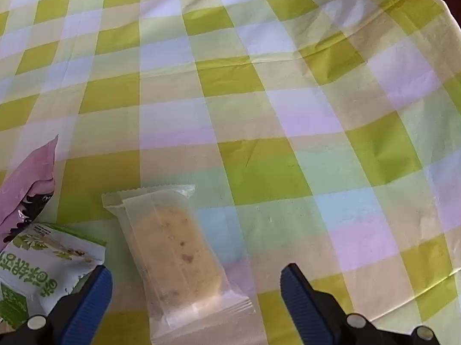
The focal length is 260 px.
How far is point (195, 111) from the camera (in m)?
0.210
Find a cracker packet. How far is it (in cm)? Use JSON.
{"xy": [189, 292], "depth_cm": 11.8}
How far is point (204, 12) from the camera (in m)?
0.277
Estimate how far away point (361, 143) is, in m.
0.190
